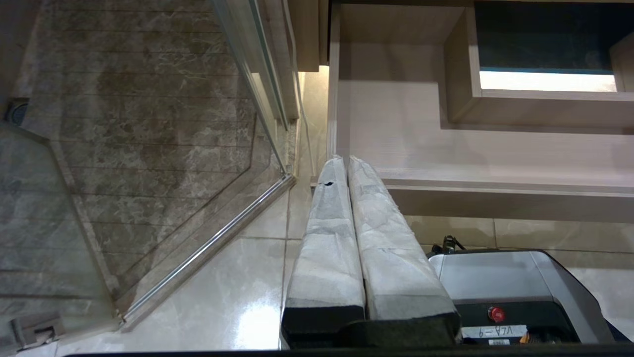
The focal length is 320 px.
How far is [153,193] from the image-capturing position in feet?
3.013

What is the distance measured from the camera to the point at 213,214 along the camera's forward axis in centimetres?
88.7

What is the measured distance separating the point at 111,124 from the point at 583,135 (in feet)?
4.083

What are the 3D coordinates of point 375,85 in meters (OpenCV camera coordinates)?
(0.137, -0.230, 0.730)

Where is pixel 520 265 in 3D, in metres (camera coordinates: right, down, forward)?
(0.416, 0.160, 0.649)

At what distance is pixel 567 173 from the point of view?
68.6 centimetres

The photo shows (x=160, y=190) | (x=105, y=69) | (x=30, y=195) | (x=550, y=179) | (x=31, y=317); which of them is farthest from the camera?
(x=105, y=69)

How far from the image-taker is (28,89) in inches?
40.02

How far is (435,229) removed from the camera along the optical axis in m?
0.909

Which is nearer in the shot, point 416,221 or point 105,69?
point 416,221

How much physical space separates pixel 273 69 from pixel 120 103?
62.2 centimetres

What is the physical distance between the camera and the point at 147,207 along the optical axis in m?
0.908

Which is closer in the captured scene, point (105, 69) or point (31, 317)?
point (31, 317)

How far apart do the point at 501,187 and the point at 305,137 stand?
24.40 inches

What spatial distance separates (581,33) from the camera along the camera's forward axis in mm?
801

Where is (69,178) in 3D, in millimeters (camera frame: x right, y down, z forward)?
(-711, -23, 932)

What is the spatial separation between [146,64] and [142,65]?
0.037ft

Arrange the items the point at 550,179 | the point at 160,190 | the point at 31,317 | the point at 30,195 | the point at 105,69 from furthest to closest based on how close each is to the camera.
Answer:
the point at 105,69 > the point at 160,190 > the point at 30,195 > the point at 550,179 > the point at 31,317

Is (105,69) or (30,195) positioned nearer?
(30,195)

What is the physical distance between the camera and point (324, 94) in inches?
40.06

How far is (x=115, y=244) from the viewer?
0.889 m

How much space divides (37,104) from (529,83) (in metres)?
1.395

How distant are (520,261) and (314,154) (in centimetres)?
58.3
